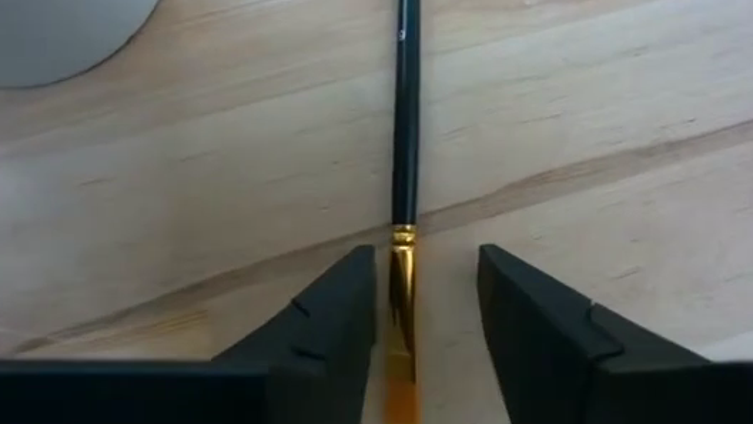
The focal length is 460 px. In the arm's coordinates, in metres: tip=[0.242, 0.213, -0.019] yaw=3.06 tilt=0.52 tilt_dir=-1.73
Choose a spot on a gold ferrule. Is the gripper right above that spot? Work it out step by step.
Gold ferrule: pixel (401, 270)
Spot straight below the gripper: (424, 262)
Gap right in the image ≈ -0.006 m
Gap up in the image ≈ -0.001 m
Image right, in the arm's axes = (cos(yaw), sin(yaw)) = (cos(3.06), sin(3.06)) = (-0.997, 0.082)
Image up, in the arm's axes = (-sin(yaw), cos(yaw)) = (-0.082, -0.997)
Move = gap right * image right + gap up * image up = -0.006 * (-0.997, 0.082) + (-0.001) * (-0.082, -0.997) = (0.006, 0.001) m
Target = tip + move = (0.242, 0.213) + (0.006, 0.001) = (0.248, 0.214) m
Distance to move = sqrt(0.006^2 + 0.001^2) = 0.006 m
Lined up (within 0.02 m)? 0.006 < 0.02, so yes
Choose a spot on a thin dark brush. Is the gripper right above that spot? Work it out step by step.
Thin dark brush: pixel (405, 90)
Spot straight below the gripper: (424, 262)
Gap right in the image ≈ -0.005 m
Gap up in the image ≈ 0.045 m
Image right, in the arm's axes = (cos(yaw), sin(yaw)) = (cos(3.06), sin(3.06)) = (-0.997, 0.082)
Image up, in the arm's axes = (-sin(yaw), cos(yaw)) = (-0.082, -0.997)
Move = gap right * image right + gap up * image up = -0.005 * (-0.997, 0.082) + 0.045 * (-0.082, -0.997) = (0.001, -0.045) m
Target = tip + move = (0.242, 0.213) + (0.001, -0.045) = (0.243, 0.168) m
Distance to move = sqrt(0.001^2 + (-0.045)^2) = 0.045 m
Lined up (within 0.02 m)? 0.045 >= 0.02, so no
